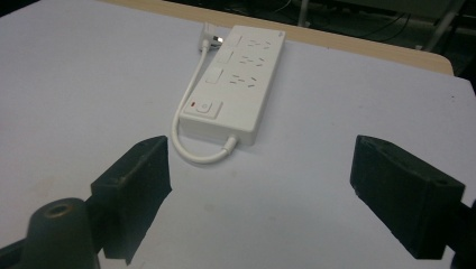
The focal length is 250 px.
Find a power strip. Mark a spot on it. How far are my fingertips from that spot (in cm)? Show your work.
Where the fingertips would meet: at (256, 148), depth ~ 11.2 cm
Power strip: at (223, 108), depth ~ 27.5 cm
Forward = object depth - fingertip depth = 27.5 - 11.2 = 16.3 cm
Right of the fingertips ~ -2.4 cm
Down from the fingertips ~ -3.6 cm
Total distance = sqrt(forward**2 + right**2 + down**2) = sqrt(16.3**2 + (-2.4)**2 + (-3.6)**2) = 16.9 cm
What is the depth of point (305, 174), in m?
0.249
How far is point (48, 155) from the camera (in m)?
0.265
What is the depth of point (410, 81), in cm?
34.4
